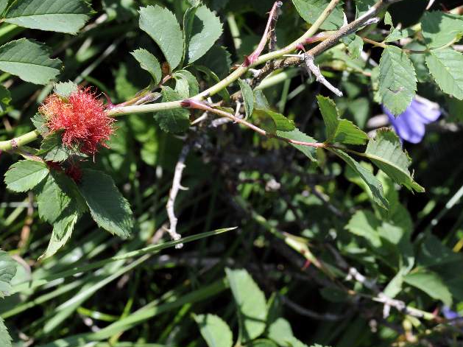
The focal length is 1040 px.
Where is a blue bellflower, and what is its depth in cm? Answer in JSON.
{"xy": [414, 118], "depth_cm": 40.3}
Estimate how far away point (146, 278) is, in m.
0.43
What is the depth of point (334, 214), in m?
0.42
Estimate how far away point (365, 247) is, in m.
0.40
